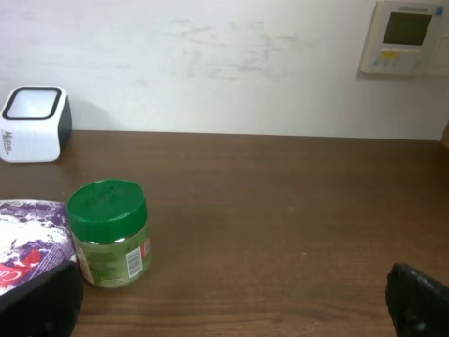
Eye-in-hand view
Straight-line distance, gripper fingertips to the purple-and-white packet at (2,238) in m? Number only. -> 0.246
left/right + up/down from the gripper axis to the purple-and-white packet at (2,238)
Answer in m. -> left 0.191, down 0.086
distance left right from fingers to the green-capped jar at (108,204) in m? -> left 0.109
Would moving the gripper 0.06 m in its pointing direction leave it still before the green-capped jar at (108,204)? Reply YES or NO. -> YES
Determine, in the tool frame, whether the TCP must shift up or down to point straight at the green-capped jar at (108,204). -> down
